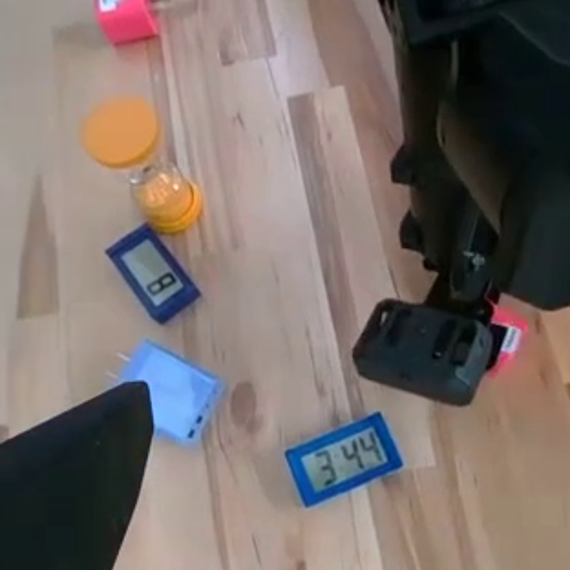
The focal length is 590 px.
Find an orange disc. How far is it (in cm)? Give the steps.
Location: (119, 128)
Edges: (83, 132), (159, 132)
Span in pixels = 159 - 83 = 76 px
Real span: about 4.4 cm
Distance = focal length * real span / span in pixels = 590 * 4.4 / 76 = 34.2 cm
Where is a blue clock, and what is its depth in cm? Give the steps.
Location: (348, 457)
Edges: (295, 480), (391, 439)
Span in pixels = sqrt((391 - 295)^2 + (480 - 439)^2) = 104 px
Real span: about 6.1 cm
Distance = focal length * real span / span in pixels = 590 * 6.1 / 104 = 34.6 cm
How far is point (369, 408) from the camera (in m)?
0.37
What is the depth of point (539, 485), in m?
0.35
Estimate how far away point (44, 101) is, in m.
0.46
